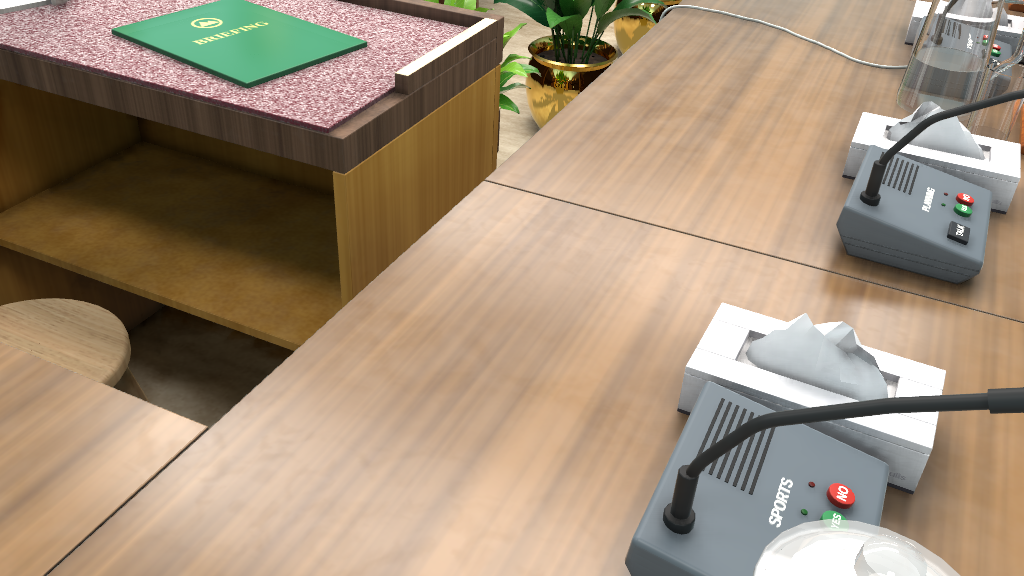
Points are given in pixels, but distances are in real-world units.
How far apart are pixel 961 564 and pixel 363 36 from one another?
1109 mm

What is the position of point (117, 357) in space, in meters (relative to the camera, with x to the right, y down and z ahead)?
(-0.566, 0.100, 1.314)

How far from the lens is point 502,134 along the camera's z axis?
3050 millimetres

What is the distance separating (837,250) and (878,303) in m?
0.105

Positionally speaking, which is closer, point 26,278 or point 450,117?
point 450,117

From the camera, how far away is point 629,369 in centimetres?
85.4

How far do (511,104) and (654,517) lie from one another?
1.648 meters

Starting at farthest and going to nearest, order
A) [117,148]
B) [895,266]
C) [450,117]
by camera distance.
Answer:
[117,148] > [450,117] > [895,266]

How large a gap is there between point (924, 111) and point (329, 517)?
92.1cm

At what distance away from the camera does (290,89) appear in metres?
1.240

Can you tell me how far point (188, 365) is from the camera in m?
1.997

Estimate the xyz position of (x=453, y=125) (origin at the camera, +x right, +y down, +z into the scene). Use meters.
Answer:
(-0.090, -0.251, 1.416)

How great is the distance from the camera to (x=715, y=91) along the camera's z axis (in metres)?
1.433

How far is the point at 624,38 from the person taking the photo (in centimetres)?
361.6

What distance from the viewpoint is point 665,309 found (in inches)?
36.88

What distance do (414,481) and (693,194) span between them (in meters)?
0.586

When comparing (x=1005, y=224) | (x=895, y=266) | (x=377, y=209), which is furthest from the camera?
(x=377, y=209)

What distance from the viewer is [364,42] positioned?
1.379 meters

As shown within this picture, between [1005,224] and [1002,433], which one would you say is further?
[1005,224]

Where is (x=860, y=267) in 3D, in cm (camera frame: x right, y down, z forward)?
(38.9, -2.3, 102.2)

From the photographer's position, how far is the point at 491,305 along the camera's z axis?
0.928 m

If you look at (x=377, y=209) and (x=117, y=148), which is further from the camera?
(x=117, y=148)

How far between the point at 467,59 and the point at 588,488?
0.850 m
